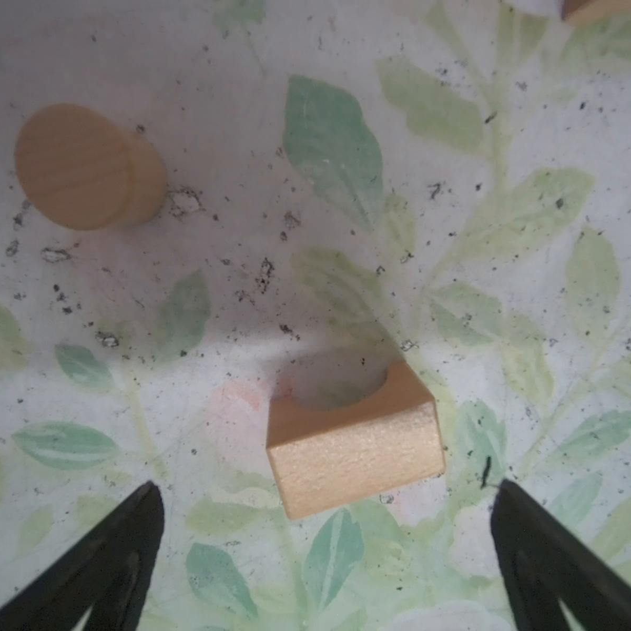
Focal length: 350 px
Query: If the camera pans left, will the short tan cylinder at column 88, row 166 drift toward the middle of the frame? Answer in JSON.
Result: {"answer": "yes"}
Query: Cutting the photo along a vertical line between the short tan cylinder at column 88, row 166 and the notched tan block at column 354, row 453, which half, left or right, would the notched tan block at column 354, row 453 end up in? Answer in JSON.
Result: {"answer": "right"}
Query: In a y-up frame laid over the photo, is the y component of the offset vector from the short tan cylinder at column 88, row 166 toward the notched tan block at column 354, row 453 negative or positive? Answer in JSON.
Result: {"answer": "negative"}
